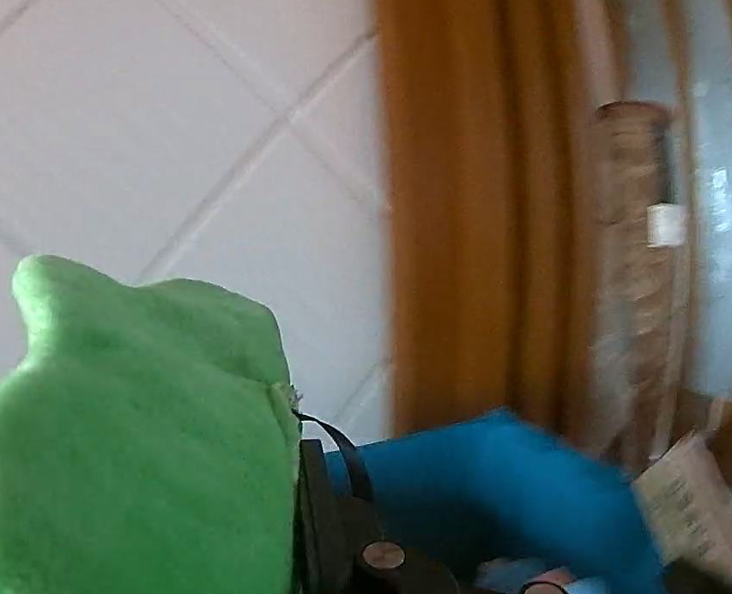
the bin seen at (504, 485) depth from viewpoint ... 655mm.
